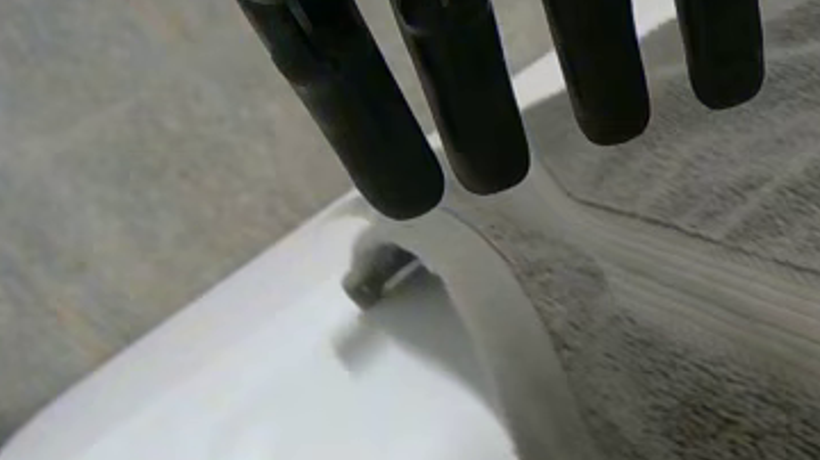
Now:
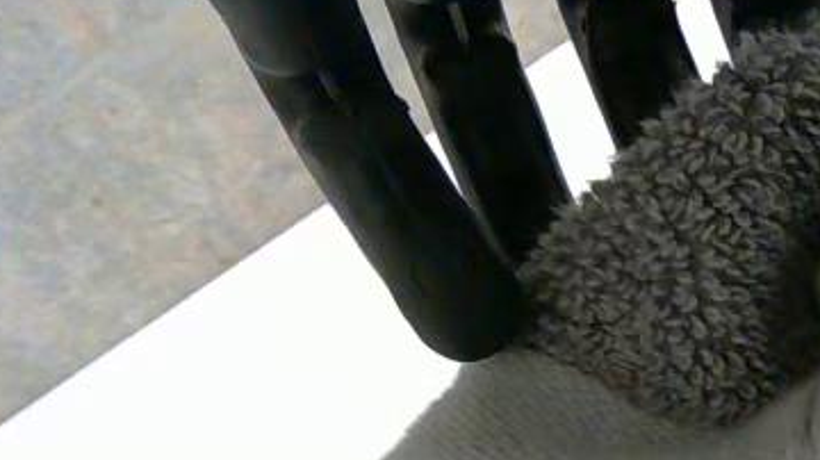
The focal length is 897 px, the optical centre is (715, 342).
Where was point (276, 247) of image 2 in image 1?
[330, 212]
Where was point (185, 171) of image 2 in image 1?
[254, 149]
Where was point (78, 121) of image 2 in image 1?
[168, 107]
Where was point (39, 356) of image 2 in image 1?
[136, 305]
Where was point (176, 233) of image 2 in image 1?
[247, 201]
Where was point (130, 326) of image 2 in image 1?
[210, 281]
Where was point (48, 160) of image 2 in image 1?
[145, 140]
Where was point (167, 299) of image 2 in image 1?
[239, 258]
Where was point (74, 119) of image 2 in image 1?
[165, 105]
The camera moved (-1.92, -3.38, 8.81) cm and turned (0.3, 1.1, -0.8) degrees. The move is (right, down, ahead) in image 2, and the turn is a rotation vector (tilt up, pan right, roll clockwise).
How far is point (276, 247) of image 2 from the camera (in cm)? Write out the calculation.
Match in image 1: (330, 212)
Lens distortion: small
Without the rotation = (330, 212) rotated by (-0.3, -1.1, 0.8) degrees = (312, 210)
Parallax in y = 210 - 247 = -37 px
Pixels from centre = 210 - 342 = -132 px
Depth = (focal length * move down - pixels from centre * move ahead) / parallax = (897 * (-3.38) - (-132) * 8.81) / (-37) = (-3031.86 - (-1162.92)) / (-37) = -1868.94 / (-37) = 50.5 cm
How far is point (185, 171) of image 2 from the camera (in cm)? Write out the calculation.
Match in image 1: (254, 149)
Lens distortion: small
Without the rotation = (254, 149) rotated by (-0.3, -1.1, 0.8) degrees = (235, 145)
Parallax in x = 235 - 185 = 50 px
Pixels from centre = 235 - 715 = -480 px
Depth = (focal length * move right - pixels from centre * move ahead) / parallax = (897 * (-1.92) - (-480) * 8.81) / 50 = (-1722.24 - (-4228.8)) / 50 = 2506.56 / 50 = 50.1 cm
